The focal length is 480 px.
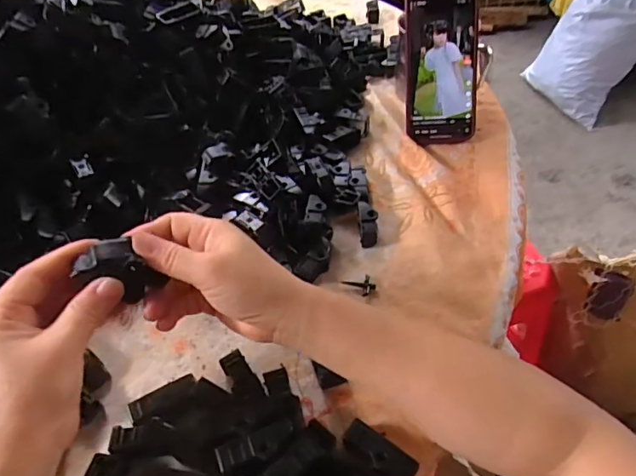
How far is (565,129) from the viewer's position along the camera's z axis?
1414 mm

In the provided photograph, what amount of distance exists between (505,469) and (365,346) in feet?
0.39

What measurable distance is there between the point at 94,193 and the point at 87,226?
4.1cm

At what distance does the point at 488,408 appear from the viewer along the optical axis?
292mm

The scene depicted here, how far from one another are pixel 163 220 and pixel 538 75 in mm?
1477

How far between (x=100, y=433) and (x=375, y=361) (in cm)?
20.8

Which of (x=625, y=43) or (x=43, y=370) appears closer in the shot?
(x=43, y=370)

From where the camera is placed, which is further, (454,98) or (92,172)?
(454,98)

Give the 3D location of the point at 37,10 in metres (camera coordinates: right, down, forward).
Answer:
(-0.269, -0.218, 0.476)

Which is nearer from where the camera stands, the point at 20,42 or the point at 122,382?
the point at 122,382

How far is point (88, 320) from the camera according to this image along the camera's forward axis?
281mm

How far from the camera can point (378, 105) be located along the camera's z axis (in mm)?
564

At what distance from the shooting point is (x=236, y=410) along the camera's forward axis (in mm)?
339

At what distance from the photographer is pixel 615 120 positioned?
138.4 centimetres

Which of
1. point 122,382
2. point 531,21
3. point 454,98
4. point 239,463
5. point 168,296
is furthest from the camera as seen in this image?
point 531,21

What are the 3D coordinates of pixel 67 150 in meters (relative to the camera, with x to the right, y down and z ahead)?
(-0.229, -0.080, 0.449)

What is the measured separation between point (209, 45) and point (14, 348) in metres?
0.38

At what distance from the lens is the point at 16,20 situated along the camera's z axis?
461mm

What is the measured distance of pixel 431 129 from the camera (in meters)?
0.53

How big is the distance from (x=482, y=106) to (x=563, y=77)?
104.9 centimetres

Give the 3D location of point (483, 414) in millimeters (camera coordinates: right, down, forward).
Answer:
(102, 109, 292)

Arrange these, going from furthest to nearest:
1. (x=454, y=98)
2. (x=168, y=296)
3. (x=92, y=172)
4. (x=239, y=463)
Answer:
(x=454, y=98)
(x=92, y=172)
(x=168, y=296)
(x=239, y=463)

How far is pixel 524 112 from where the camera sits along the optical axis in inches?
59.66
